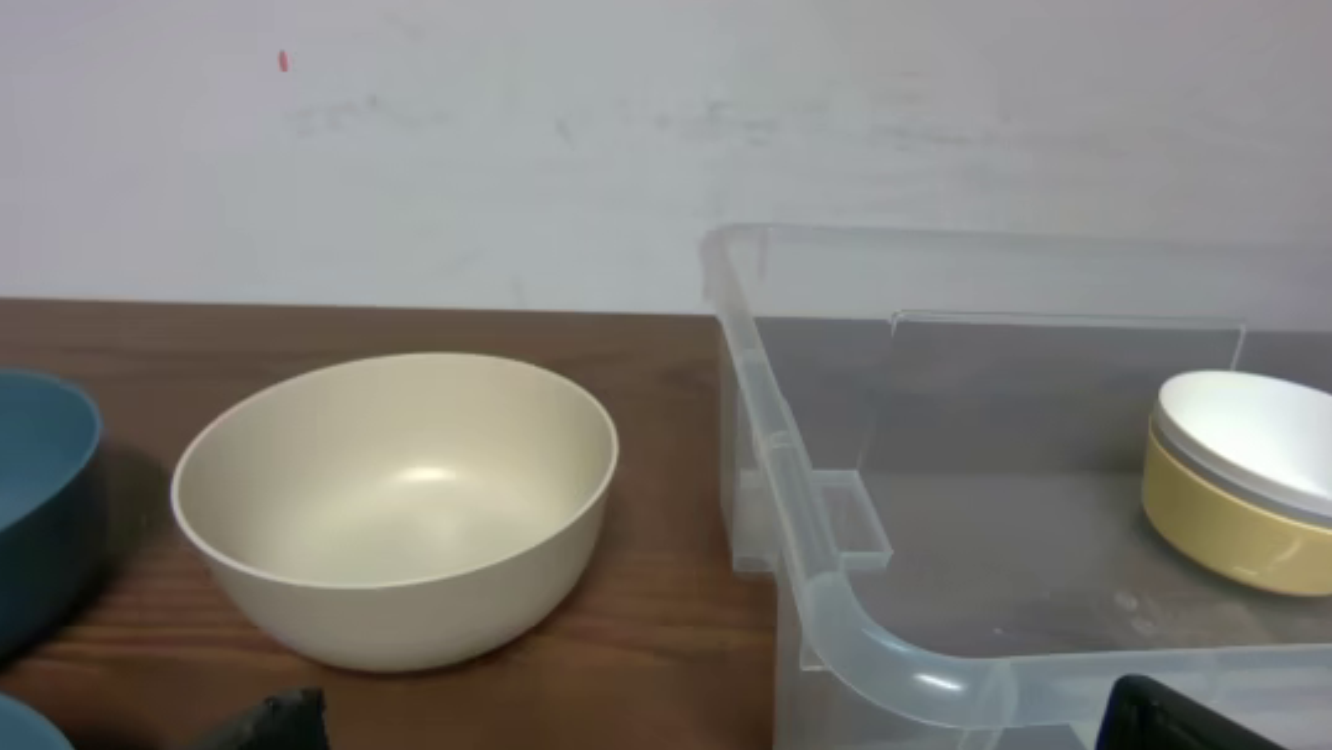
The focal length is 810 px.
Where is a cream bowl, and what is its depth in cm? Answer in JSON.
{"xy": [387, 491], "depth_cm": 37.3}
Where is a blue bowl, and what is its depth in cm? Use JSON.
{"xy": [3, 491], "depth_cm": 35.8}
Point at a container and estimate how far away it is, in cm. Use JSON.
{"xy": [949, 362], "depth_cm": 39.1}
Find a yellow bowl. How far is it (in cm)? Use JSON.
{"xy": [1291, 558], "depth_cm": 33.1}
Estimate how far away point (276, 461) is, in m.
0.334
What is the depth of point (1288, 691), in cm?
15.2
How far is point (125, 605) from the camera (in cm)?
31.7
